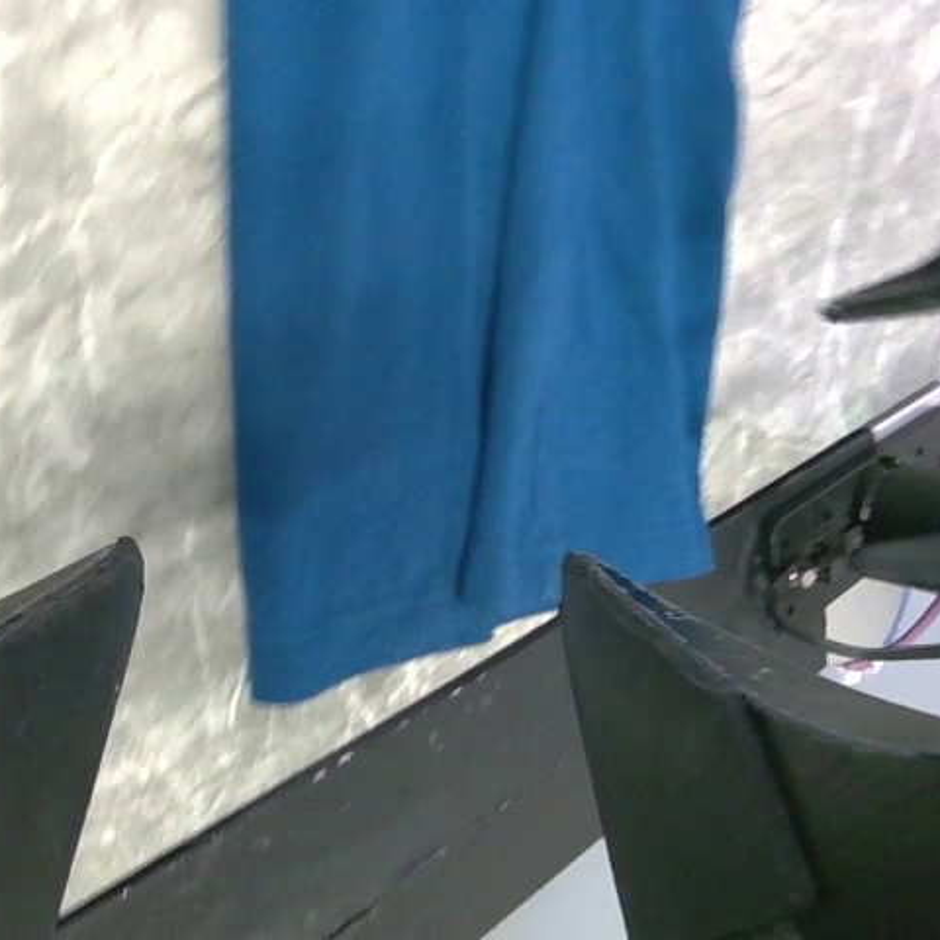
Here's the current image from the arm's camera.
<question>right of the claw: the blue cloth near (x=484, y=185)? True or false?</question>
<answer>true</answer>
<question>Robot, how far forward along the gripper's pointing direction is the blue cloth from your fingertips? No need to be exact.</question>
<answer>roughly 17 cm</answer>
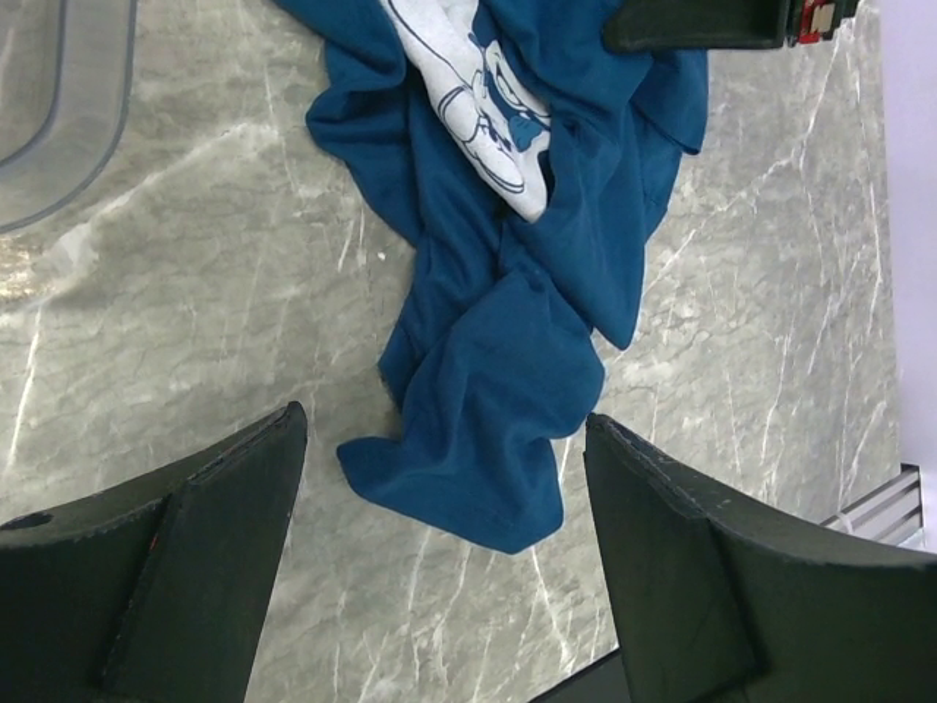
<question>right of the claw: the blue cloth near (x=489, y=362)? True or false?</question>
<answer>true</answer>
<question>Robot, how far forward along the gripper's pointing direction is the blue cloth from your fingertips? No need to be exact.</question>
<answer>roughly 7 cm</answer>
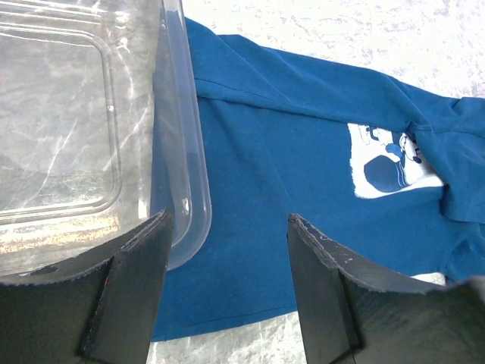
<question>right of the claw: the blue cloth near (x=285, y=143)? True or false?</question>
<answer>true</answer>
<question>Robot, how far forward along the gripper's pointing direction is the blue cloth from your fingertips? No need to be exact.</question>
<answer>roughly 19 cm</answer>
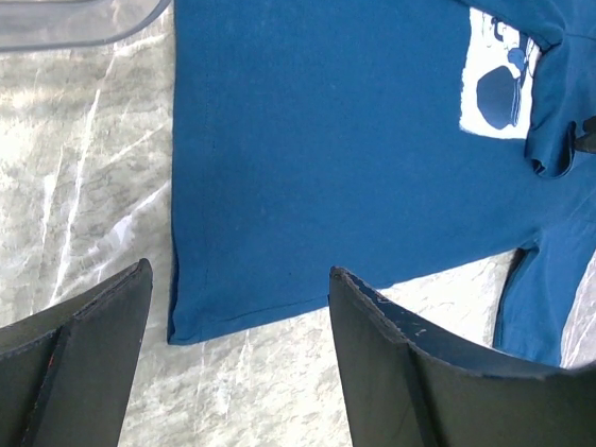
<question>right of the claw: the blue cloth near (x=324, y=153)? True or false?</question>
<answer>true</answer>
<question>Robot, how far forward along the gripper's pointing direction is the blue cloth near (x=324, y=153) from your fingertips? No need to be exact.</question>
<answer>roughly 14 cm</answer>
